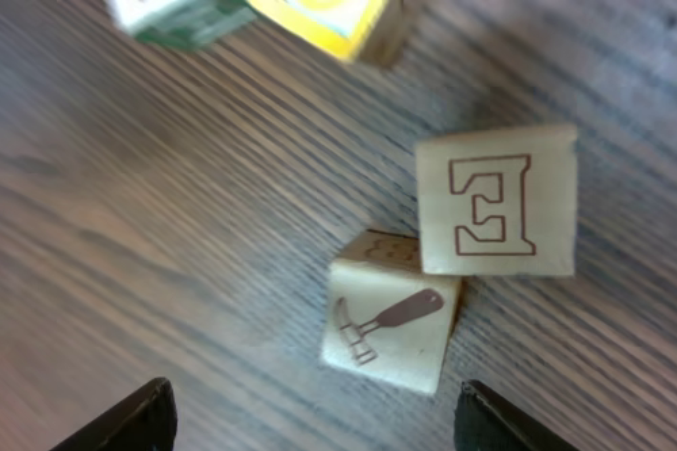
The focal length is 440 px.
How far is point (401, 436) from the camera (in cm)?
14.6
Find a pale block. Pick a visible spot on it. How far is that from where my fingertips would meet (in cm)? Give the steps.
Where the fingertips would meet: at (312, 403), depth ≈ 9.5 cm
Pale block: at (496, 175), depth ≈ 8.7 cm
Forward = object depth - fingertip depth = 8.7 - 9.5 = -0.8 cm
Right of the fingertips ≈ 3.7 cm
Down from the fingertips ≈ -4.8 cm
Straight-line distance = √(forward² + right² + down²) = √((-0.8)² + 3.7² + (-4.8)²) = 6.1 cm
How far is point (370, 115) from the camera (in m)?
0.12
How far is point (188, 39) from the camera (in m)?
0.13
